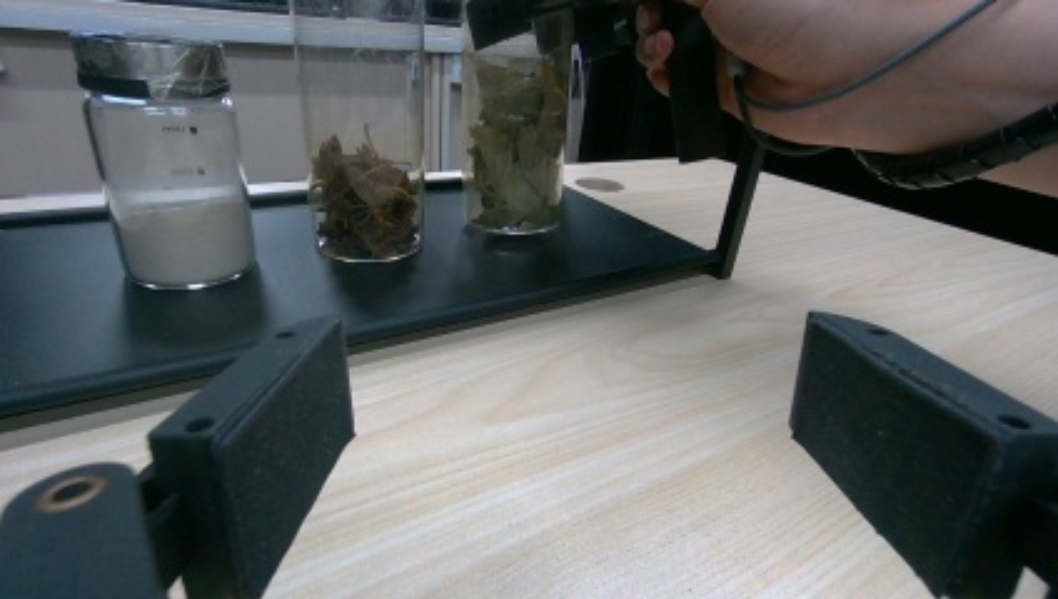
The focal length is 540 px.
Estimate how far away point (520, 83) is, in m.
0.302
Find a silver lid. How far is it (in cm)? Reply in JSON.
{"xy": [155, 68], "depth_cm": 21.3}
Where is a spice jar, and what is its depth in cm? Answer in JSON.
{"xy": [160, 111], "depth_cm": 22.0}
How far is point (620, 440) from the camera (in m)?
0.199
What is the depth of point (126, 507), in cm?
5.4
